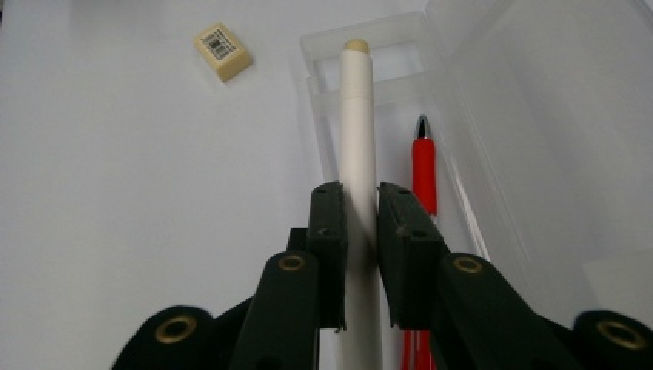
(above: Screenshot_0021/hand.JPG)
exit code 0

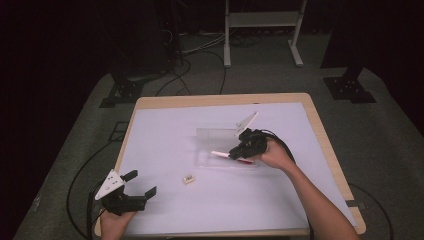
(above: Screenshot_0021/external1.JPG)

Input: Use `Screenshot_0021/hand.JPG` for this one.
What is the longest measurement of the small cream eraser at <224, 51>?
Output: 1.3 in.
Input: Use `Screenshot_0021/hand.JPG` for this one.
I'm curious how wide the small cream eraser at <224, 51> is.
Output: 0.9 in.
